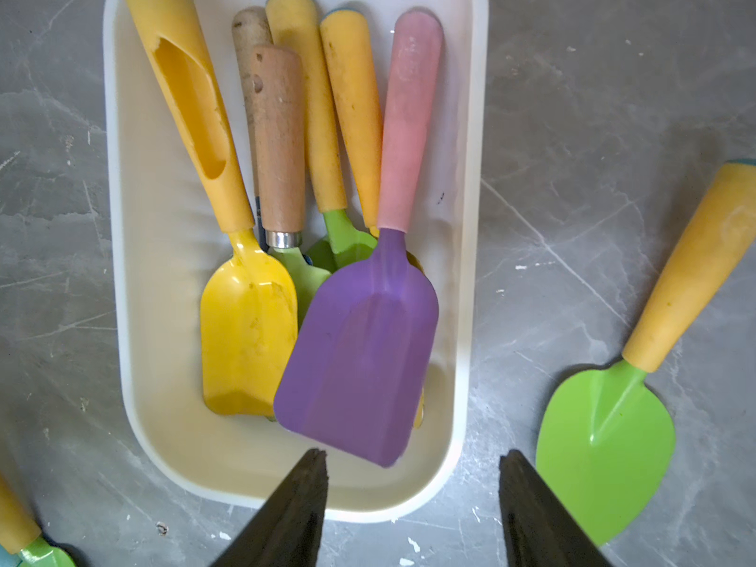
Q1. After turning the printed photo 180 degrees, which side of the shovel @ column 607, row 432 is the yellow handle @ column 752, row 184 on, left or right? Return JSON.
A1. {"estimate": "left"}

Q2. If a zoomed-in crop is centered on the shovel and I want it on the yellow handle instead, which way do I slide the crop, right or left? Return JSON.
A2. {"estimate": "right"}

